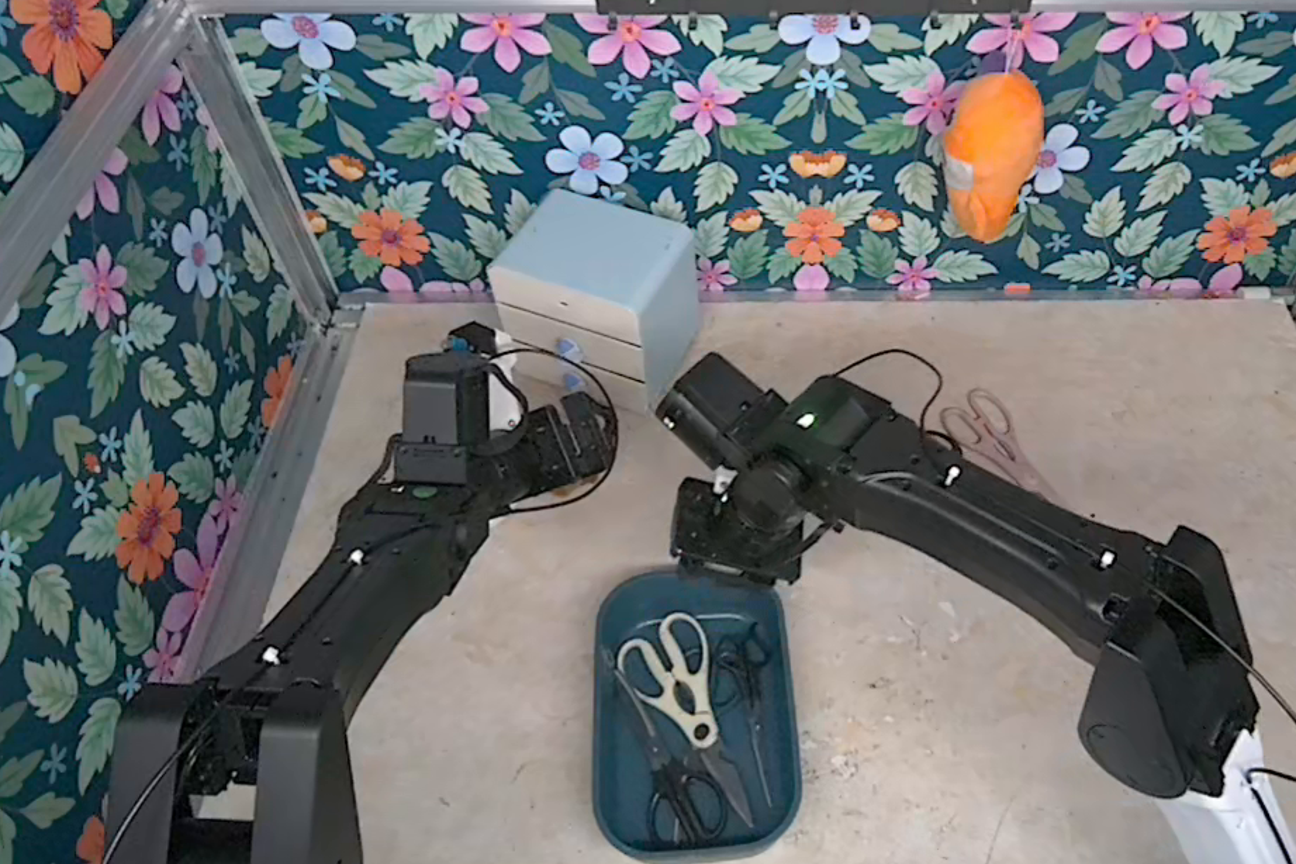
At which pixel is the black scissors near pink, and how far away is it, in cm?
(749, 650), 93.4 cm
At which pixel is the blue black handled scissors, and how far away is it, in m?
(673, 808), 0.846 m
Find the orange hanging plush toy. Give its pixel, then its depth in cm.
(994, 155), 98.8 cm
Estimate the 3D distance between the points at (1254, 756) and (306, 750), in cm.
50.4
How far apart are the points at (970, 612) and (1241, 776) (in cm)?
39.5
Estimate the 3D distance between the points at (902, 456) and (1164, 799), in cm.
23.4
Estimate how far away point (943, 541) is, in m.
0.590
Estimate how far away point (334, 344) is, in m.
1.216
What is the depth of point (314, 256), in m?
1.215
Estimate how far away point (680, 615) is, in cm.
93.9
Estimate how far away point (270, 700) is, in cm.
46.8
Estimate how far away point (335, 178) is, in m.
1.140
